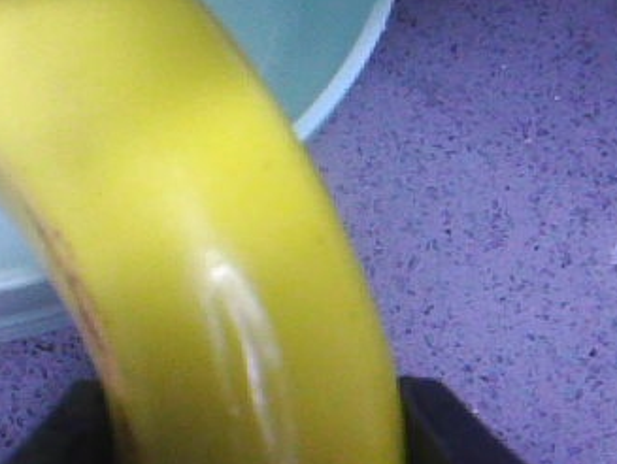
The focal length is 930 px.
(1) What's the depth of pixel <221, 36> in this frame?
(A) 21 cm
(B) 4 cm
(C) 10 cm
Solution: C
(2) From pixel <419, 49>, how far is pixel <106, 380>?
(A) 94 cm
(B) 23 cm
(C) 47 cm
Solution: B
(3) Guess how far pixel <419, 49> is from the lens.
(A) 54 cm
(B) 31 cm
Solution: B
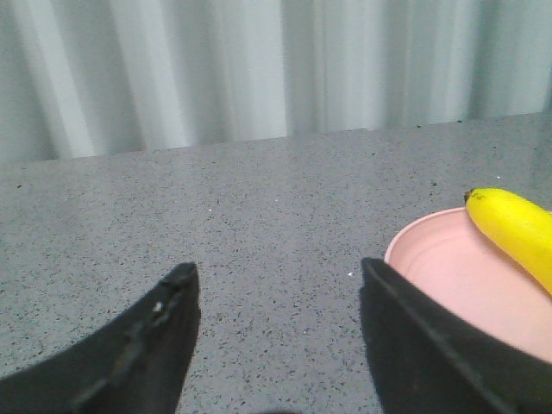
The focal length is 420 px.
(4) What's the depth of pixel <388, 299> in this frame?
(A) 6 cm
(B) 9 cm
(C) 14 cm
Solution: B
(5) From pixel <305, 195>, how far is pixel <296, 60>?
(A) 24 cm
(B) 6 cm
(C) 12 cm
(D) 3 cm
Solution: A
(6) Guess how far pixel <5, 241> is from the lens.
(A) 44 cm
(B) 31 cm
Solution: A
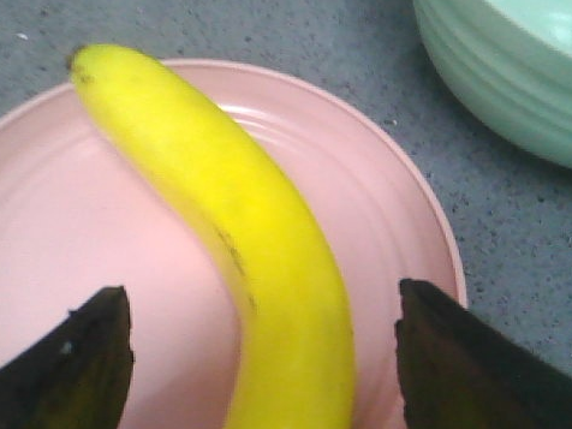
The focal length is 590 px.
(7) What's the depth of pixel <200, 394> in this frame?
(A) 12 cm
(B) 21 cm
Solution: B
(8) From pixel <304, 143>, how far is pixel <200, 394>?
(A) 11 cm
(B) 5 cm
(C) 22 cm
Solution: A
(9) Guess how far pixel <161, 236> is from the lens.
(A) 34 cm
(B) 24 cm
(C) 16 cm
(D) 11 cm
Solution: B
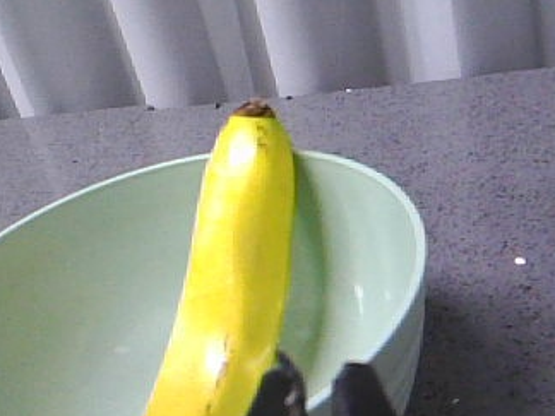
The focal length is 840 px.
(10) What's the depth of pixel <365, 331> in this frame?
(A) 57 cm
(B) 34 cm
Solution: B
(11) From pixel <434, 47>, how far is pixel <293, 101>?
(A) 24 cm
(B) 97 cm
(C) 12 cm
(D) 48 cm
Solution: C
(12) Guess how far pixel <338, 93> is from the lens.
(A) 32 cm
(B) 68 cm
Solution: B
